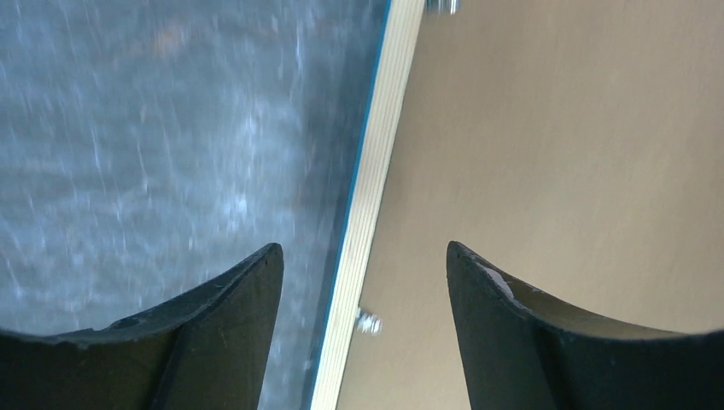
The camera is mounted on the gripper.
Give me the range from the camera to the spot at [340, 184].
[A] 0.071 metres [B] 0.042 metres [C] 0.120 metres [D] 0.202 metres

D

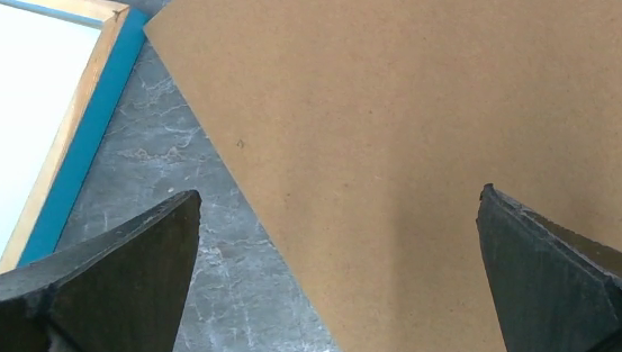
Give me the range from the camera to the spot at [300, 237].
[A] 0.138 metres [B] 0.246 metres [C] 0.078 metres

B

